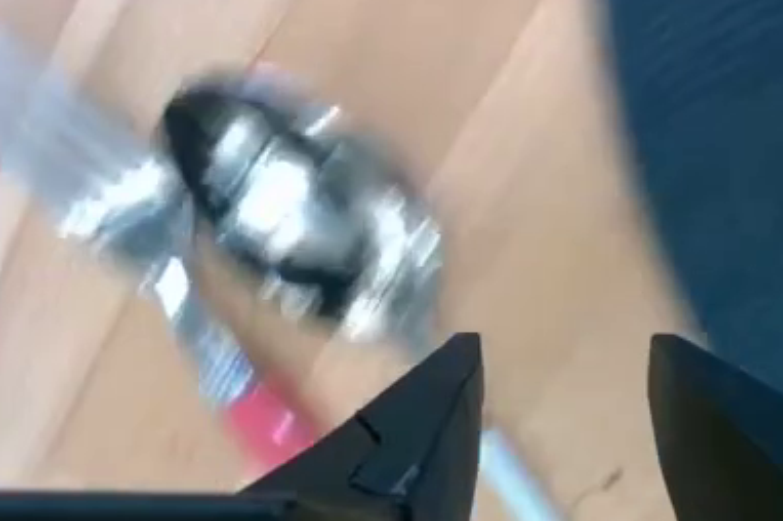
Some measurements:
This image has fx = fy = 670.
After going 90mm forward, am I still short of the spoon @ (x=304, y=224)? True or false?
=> False.
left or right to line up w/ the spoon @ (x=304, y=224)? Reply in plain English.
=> Looks like left.
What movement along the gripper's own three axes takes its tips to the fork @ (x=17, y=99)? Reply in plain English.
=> Shift 121mm left, 35mm up and 62mm forward.
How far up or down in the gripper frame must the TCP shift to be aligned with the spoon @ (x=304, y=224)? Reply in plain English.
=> I'd say 11mm up.
